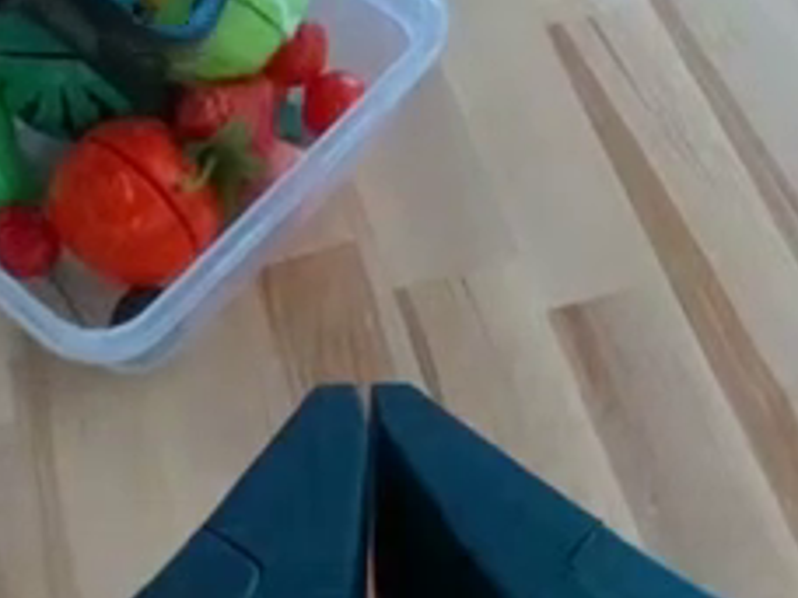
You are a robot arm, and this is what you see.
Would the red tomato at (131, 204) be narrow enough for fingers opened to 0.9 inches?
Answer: no
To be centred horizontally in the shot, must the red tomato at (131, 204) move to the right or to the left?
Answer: right
